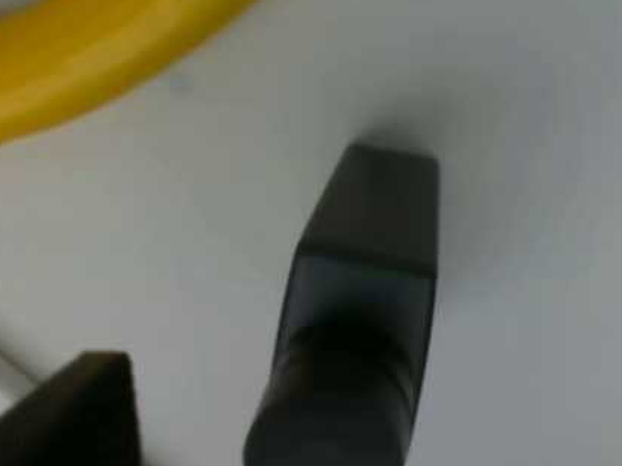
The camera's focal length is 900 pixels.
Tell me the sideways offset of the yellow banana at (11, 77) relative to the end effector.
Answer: 4.8 inches left
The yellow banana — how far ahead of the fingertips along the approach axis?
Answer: Approx. 6.4 inches
